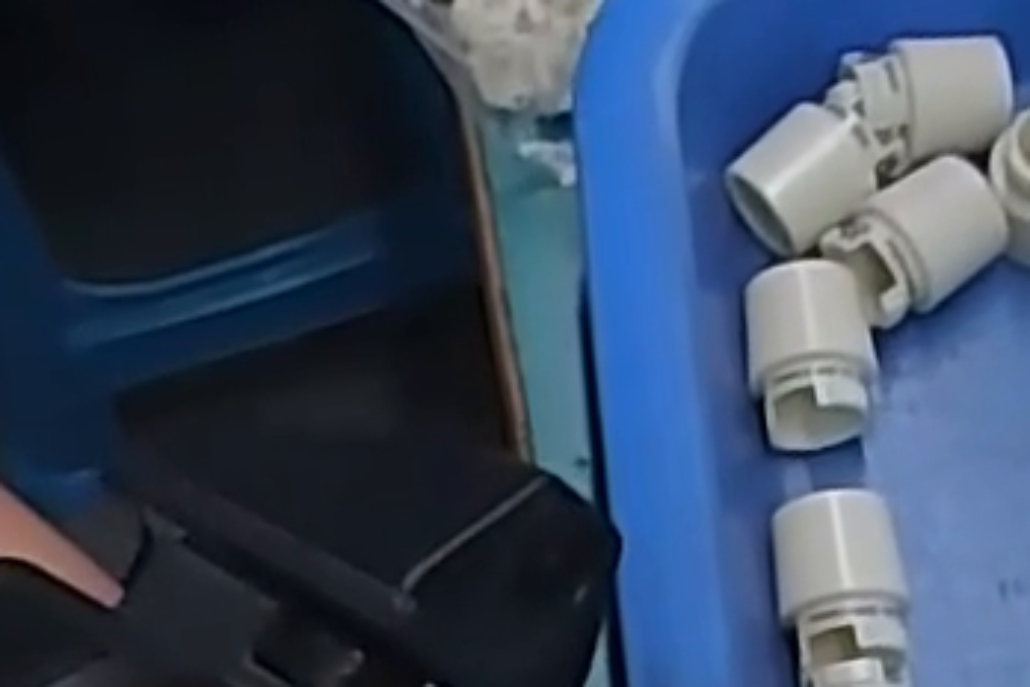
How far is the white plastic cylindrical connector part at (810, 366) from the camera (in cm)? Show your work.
Endpoints: (810, 256), (810, 455)
Physical span ≈ 3.3 cm
Apparent span = 455 − 256 = 199 px
Focal length ≈ 1880 px
Depth = focal length × physical span ÷ apparent span = 1880 × 3.3 ÷ 199 = 31.2 cm
